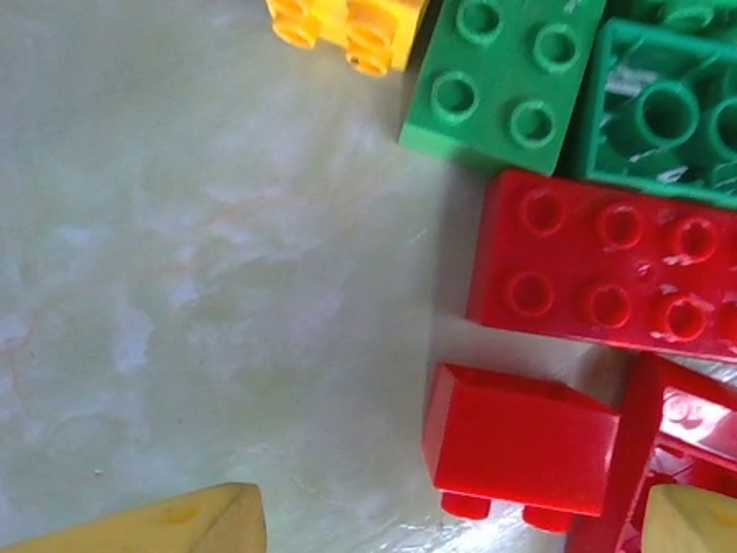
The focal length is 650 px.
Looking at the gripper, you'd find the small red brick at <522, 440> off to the right in this shot.
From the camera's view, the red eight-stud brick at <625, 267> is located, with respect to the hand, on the right.
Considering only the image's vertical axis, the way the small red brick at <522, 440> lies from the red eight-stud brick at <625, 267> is down.
